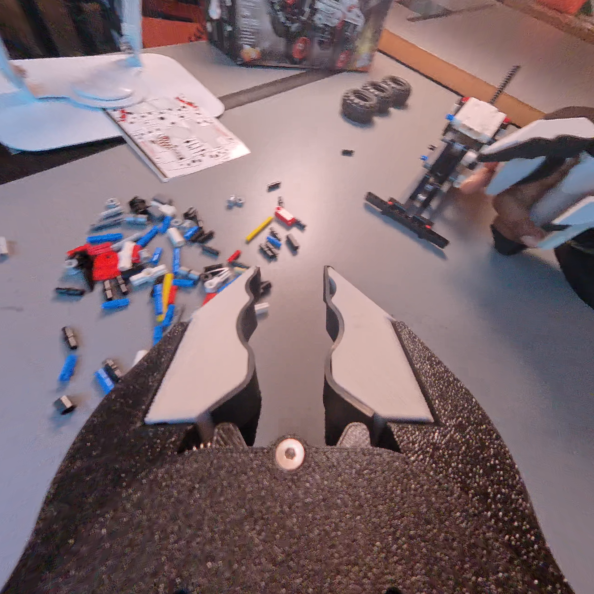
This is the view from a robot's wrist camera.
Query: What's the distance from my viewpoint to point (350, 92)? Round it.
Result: approx. 0.37 m
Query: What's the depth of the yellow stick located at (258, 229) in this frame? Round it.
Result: approx. 0.23 m
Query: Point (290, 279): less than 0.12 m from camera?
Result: no
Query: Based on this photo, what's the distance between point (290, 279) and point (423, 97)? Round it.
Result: approx. 0.51 m
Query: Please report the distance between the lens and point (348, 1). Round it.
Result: approx. 0.38 m
